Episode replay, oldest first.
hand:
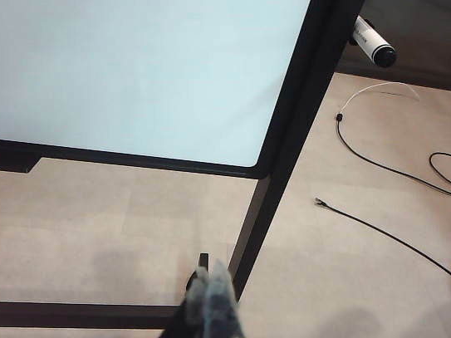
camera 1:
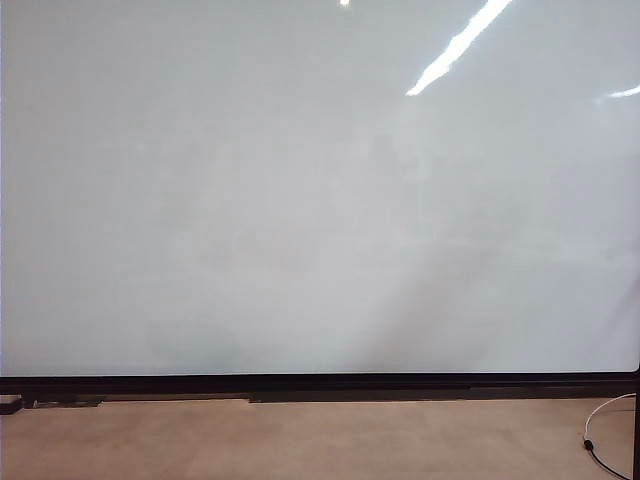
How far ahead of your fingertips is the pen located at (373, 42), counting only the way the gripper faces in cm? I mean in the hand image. 20.9
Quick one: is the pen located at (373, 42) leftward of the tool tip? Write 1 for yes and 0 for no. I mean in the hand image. 0
